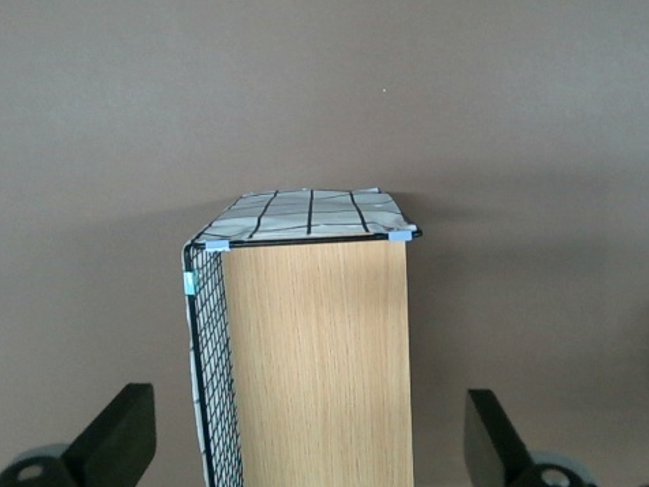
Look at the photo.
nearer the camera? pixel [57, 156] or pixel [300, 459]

Pixel [300, 459] is closest.

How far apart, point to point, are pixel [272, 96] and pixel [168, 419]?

It's about 38.2 cm.

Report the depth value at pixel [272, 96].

55.1 cm, roughly.

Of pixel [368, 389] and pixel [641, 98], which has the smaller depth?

I'd say pixel [368, 389].

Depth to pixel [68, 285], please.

Looks like 59.0 cm.

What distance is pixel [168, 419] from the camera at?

Roughly 61.9 cm from the viewpoint.

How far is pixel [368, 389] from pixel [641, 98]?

Best guess: 42.8 cm.

